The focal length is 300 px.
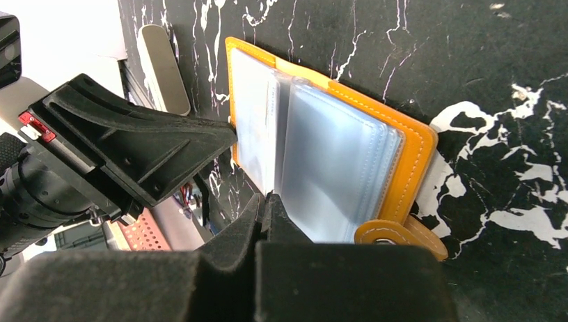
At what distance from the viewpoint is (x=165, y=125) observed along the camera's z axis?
0.708 ft

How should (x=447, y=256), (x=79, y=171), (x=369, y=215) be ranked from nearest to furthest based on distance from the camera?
(x=447, y=256)
(x=369, y=215)
(x=79, y=171)

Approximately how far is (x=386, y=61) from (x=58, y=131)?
19.2 centimetres

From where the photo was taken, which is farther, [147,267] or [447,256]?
[447,256]

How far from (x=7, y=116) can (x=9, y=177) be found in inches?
2.09

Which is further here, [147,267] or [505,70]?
[505,70]

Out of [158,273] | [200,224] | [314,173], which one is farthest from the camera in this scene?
[200,224]

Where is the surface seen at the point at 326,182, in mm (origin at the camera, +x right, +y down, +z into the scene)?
(22, 11, 156)

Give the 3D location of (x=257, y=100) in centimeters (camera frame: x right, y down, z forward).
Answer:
(-1.6, -3.7, 18.8)

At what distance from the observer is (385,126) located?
0.388ft

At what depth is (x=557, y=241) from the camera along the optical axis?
9.1 centimetres

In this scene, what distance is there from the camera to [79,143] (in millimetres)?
192

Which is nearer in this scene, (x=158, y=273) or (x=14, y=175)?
(x=158, y=273)

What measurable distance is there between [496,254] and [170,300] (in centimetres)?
11.7

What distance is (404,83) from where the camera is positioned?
118 millimetres

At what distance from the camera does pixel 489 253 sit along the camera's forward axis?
0.355 feet

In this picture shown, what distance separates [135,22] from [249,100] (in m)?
0.345

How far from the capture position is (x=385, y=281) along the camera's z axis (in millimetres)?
31

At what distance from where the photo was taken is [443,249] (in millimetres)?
117

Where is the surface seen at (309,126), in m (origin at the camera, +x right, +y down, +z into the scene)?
(0.013, -0.017, 0.154)

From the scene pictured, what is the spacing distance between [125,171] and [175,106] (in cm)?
12.7

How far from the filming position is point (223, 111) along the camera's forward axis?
265 mm
